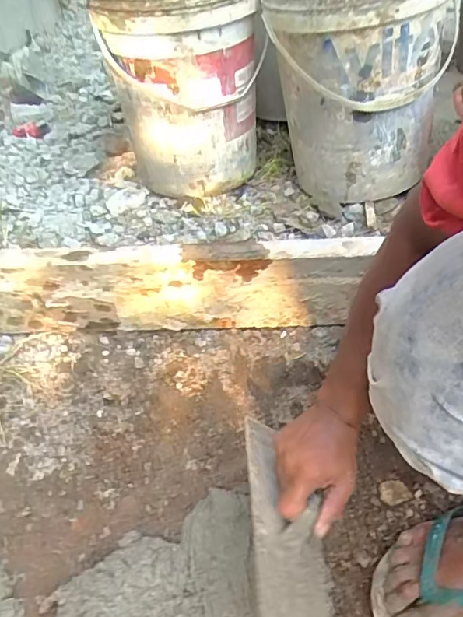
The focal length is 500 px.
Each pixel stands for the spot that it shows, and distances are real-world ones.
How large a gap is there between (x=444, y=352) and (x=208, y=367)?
492mm

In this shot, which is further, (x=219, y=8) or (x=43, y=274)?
(x=219, y=8)

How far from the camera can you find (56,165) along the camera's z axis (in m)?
1.39

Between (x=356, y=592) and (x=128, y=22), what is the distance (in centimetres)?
95.1

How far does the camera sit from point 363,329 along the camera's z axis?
1.736ft

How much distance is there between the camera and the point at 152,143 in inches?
40.48

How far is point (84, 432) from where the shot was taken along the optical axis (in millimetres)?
735

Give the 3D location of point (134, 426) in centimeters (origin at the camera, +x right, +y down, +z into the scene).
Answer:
(-14.2, 17.4, 72.2)

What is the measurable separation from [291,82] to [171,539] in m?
0.79

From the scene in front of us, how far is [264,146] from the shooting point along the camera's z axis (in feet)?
4.15

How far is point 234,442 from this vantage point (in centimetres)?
70.7

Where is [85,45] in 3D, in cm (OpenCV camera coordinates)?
(-71.5, -128.6, 252.2)

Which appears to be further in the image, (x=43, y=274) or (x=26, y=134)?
(x=26, y=134)

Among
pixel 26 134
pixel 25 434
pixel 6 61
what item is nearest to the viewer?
pixel 25 434

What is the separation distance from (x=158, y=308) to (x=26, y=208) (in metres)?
0.66

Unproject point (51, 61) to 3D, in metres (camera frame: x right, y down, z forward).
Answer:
(-0.838, -1.153, 2.406)

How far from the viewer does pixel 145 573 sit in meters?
0.58

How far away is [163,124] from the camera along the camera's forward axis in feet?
3.22

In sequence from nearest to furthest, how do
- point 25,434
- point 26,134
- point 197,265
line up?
point 197,265 → point 25,434 → point 26,134

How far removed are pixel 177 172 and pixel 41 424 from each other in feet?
1.89

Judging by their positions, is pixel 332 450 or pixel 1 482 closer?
pixel 332 450

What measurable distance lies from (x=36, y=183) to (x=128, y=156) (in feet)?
0.82

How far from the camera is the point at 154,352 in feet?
2.48
